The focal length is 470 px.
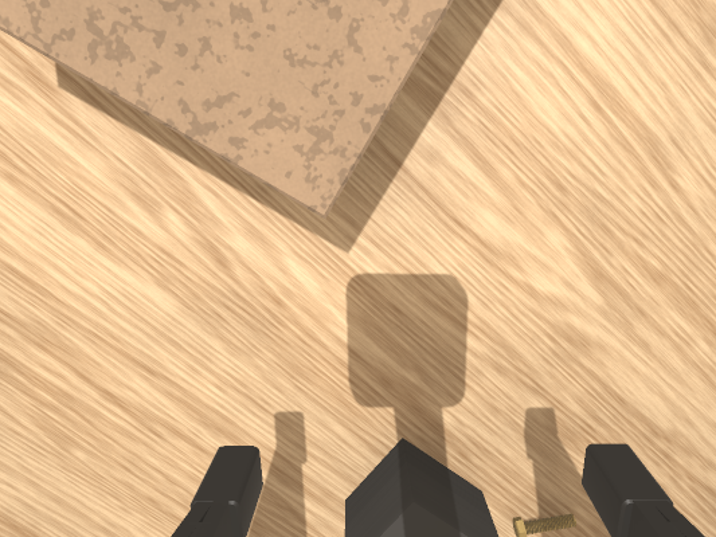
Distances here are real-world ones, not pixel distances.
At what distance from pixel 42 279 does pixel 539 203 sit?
17.0 centimetres

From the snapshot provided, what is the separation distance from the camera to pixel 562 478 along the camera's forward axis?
187 mm

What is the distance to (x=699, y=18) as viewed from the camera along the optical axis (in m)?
0.14

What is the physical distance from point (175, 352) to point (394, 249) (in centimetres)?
8.7

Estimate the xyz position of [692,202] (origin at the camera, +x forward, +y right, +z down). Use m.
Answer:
(0.157, 0.114, -0.023)

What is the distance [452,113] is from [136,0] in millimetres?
92

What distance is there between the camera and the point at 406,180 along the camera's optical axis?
15.4 cm

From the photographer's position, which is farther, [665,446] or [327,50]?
[665,446]

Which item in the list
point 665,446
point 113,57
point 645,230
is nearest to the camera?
point 113,57

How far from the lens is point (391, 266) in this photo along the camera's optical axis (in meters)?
0.16

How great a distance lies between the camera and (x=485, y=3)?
0.14 meters

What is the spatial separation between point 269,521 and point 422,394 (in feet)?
0.27

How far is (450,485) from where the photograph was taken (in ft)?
0.57

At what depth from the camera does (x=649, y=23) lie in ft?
0.46

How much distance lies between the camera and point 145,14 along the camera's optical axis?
0.307 feet

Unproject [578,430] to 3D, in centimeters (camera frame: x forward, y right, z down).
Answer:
(18.1, 8.6, 6.3)

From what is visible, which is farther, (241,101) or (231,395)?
(231,395)

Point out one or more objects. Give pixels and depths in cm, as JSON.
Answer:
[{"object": "block", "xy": [419, 526], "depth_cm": 15.2}, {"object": "bolt", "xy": [542, 525], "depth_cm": 18.7}]
